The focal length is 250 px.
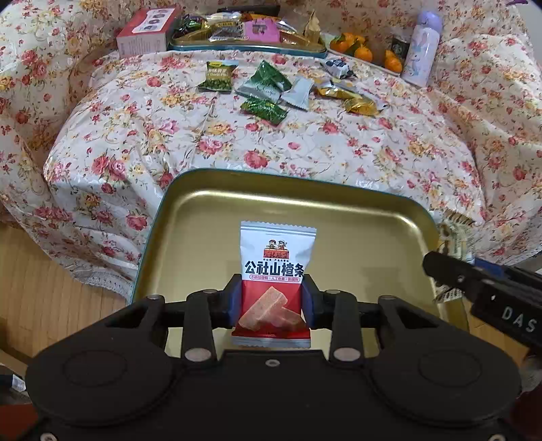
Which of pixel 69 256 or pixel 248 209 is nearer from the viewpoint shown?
pixel 248 209

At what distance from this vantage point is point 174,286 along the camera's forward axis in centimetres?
20.6

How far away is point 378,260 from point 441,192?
0.169 m

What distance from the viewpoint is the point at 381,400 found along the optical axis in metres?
0.042

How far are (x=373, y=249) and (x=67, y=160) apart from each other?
15.31 inches

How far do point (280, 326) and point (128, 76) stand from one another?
446 mm

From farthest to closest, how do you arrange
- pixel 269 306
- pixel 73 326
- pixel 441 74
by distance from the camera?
pixel 73 326 → pixel 441 74 → pixel 269 306

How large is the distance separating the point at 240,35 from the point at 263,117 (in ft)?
0.699

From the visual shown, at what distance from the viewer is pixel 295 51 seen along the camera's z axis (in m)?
0.388

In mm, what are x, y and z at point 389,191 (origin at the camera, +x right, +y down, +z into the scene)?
(143, -36, 289)

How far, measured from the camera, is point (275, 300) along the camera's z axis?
133 millimetres

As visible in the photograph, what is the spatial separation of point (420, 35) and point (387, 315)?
0.605 metres

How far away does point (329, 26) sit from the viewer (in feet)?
1.579

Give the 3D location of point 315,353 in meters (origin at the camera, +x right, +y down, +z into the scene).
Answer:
(0.011, 0.036, 0.061)

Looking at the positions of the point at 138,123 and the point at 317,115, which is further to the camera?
the point at 317,115

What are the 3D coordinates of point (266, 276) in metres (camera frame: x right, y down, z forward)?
(-0.004, 0.031, 0.141)

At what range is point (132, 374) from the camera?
0.046m

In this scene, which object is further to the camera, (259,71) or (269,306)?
(259,71)

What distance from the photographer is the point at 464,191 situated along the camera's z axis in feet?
1.054

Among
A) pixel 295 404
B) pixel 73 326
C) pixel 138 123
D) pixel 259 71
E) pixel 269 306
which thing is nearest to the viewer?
pixel 295 404

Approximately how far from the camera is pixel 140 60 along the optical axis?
13.69 inches

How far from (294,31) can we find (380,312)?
520 millimetres

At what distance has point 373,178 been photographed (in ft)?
0.962
